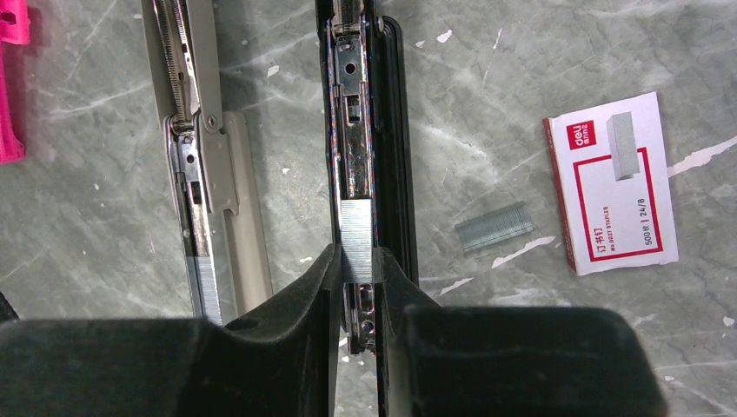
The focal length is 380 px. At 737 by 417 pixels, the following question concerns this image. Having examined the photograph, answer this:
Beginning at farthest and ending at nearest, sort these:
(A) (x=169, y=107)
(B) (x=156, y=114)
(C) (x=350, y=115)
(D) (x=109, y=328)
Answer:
1. (B) (x=156, y=114)
2. (A) (x=169, y=107)
3. (C) (x=350, y=115)
4. (D) (x=109, y=328)

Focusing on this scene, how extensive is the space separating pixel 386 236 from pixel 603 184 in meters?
0.091

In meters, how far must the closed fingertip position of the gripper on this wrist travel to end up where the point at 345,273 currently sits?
0.010

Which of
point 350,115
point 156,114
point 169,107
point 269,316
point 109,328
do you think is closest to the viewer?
point 109,328

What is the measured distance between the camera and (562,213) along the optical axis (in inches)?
6.37

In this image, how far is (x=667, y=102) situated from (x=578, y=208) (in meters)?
0.055

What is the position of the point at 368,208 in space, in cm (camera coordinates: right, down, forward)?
(-0.2, 0.1, 14.6)

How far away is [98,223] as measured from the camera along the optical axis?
0.734 ft

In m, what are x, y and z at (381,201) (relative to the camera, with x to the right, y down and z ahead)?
(0.003, -0.002, 0.159)

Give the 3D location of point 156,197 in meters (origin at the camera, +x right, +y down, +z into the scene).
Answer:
(-0.123, -0.005, 0.211)

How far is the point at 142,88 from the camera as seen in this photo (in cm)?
20.0

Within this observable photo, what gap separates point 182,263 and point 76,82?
0.117m

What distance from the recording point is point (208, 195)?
17.2 cm

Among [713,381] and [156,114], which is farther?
[156,114]

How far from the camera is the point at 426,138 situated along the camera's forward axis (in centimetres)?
17.4

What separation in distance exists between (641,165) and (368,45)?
0.117m

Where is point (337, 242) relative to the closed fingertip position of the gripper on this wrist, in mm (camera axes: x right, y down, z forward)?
(-9, -4, 1)

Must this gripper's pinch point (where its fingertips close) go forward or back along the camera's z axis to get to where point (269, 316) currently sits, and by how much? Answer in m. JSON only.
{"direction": "back", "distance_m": 0.071}

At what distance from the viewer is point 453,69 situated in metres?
0.166

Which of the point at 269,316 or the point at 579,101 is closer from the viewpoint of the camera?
the point at 269,316

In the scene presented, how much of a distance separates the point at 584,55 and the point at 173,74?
176 mm

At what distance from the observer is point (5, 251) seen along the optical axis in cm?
24.4

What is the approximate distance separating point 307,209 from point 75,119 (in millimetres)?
148

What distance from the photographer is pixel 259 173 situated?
19.5cm

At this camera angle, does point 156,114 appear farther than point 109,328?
Yes

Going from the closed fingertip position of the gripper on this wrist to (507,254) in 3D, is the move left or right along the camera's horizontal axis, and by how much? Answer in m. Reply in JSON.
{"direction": "right", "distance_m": 0.067}

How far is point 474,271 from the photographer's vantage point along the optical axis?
181 millimetres
